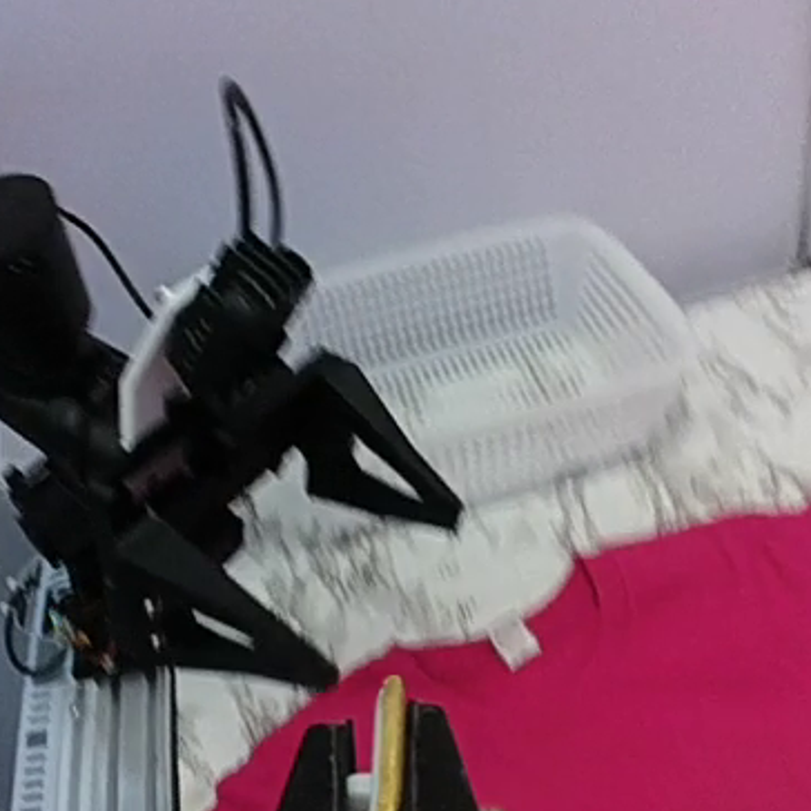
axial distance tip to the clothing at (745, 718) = 0.202 metres
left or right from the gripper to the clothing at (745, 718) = right
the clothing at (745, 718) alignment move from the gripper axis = right by 0.252 metres, down by 0.285 metres
